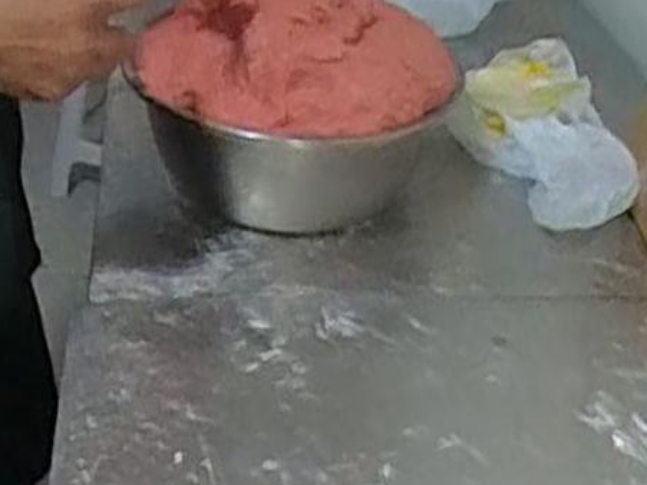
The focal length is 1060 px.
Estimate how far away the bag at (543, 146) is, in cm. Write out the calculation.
Endpoints: (495, 54), (601, 225)
Physical span ≈ 18.3 cm
Apparent span = √((601 − 495)² + (225 − 54)²) = 201 px
Distance from the camera = focal length × physical span ÷ apparent span = 1060 × 18.3 ÷ 201 = 96.5 cm
